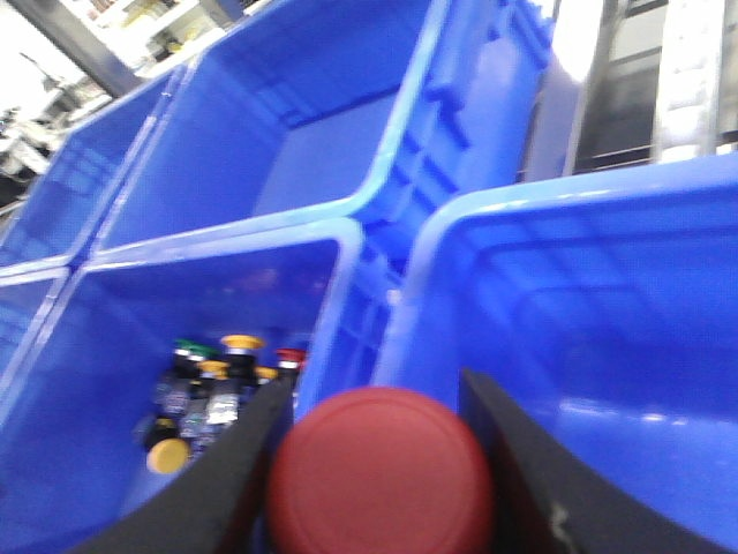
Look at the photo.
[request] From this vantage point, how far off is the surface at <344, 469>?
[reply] The depth is 97 mm.
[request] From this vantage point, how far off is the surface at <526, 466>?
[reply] The depth is 79 mm.
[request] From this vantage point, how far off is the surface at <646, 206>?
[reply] The depth is 235 mm.
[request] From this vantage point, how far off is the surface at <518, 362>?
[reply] The depth is 342 mm.
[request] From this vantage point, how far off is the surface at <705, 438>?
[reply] The depth is 314 mm.
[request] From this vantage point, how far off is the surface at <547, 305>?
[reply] The depth is 341 mm.
